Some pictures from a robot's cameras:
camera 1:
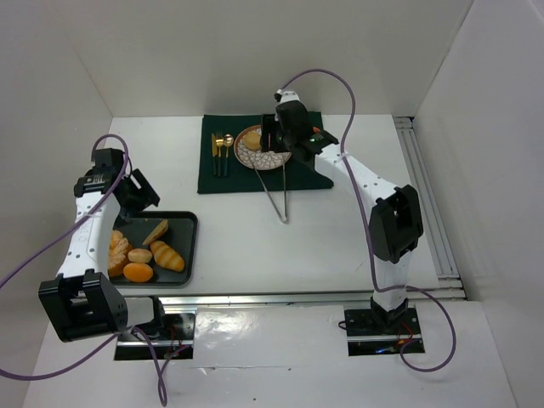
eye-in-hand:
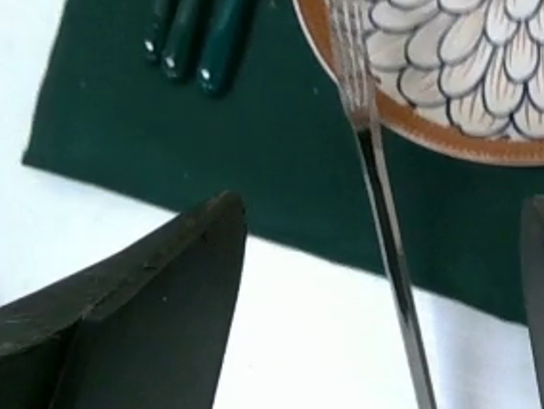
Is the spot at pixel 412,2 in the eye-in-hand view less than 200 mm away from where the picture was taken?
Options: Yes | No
No
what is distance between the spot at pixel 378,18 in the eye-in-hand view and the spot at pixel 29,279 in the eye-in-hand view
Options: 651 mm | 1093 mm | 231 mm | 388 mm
231 mm
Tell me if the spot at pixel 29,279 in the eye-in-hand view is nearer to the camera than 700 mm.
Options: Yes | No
Yes
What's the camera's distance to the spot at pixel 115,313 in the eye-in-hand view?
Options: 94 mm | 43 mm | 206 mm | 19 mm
94 mm
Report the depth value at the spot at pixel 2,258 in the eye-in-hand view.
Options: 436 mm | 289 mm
436 mm
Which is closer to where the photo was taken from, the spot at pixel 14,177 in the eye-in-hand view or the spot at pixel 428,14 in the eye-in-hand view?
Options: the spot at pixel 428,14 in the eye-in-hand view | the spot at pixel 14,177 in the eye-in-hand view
the spot at pixel 428,14 in the eye-in-hand view
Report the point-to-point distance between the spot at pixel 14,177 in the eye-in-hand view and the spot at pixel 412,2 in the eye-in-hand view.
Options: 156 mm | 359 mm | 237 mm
237 mm
